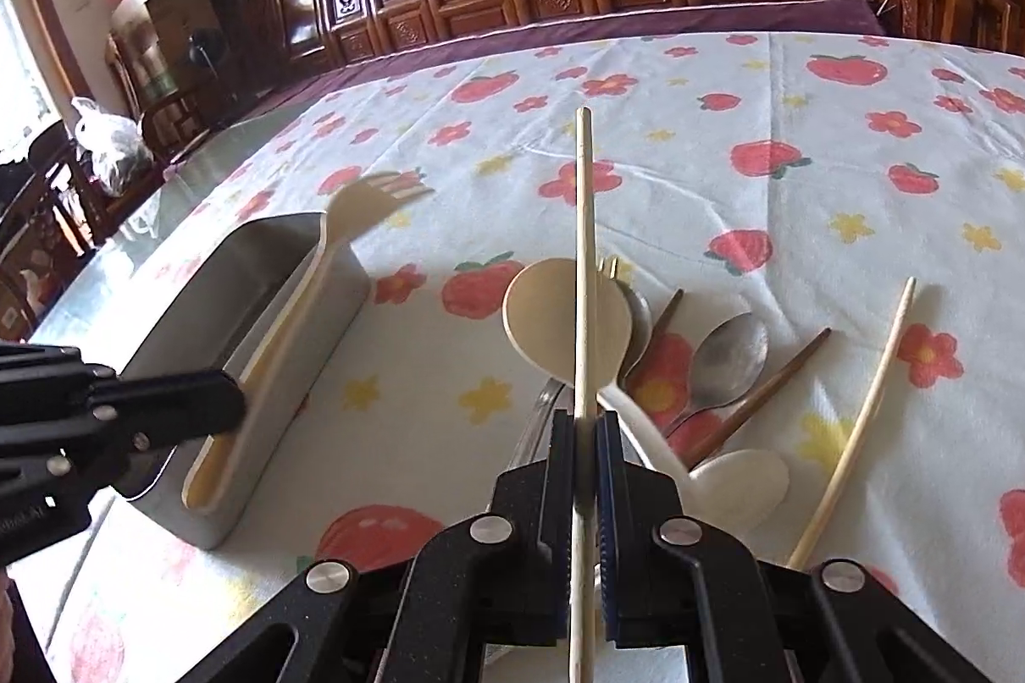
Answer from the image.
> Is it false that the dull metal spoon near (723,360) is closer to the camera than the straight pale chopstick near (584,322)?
Yes
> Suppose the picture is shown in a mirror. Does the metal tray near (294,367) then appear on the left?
No
